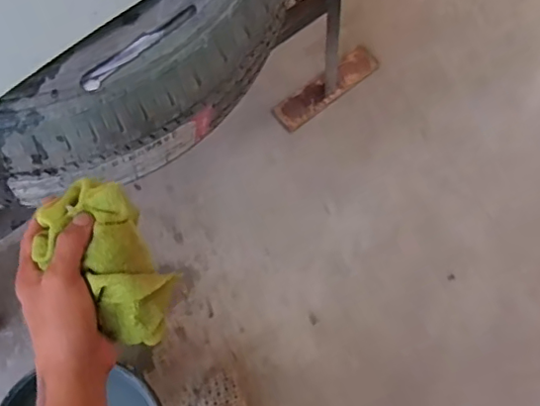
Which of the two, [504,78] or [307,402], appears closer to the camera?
[307,402]

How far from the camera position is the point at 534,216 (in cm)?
159.8

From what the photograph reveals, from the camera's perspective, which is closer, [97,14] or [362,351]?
[97,14]

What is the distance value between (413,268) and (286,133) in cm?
45.6

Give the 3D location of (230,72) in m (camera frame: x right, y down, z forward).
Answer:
(-0.048, -0.149, 0.656)

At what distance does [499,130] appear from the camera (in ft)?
5.453

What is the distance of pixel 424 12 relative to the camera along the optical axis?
1677 millimetres

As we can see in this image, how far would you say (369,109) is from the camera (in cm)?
158.7

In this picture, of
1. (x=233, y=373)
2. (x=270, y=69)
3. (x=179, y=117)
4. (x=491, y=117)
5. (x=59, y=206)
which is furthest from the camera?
(x=491, y=117)

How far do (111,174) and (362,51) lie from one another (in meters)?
1.113

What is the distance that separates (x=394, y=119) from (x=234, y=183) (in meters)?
0.469

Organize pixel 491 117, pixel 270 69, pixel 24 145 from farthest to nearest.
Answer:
pixel 491 117
pixel 270 69
pixel 24 145

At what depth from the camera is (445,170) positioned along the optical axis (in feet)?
5.226

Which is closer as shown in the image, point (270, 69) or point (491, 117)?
point (270, 69)

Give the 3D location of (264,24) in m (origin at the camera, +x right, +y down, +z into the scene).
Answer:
(-0.010, -0.207, 0.673)

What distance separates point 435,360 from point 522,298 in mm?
303

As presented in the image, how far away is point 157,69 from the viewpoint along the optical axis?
583 mm

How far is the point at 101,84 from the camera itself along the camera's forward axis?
561 millimetres

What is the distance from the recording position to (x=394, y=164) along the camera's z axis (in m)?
1.558

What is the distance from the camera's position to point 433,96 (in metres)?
1.658

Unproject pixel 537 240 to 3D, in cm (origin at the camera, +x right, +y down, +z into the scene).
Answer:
(65.4, 9.5, 157.4)

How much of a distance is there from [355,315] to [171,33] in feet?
3.127

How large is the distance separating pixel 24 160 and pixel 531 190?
140.4 cm
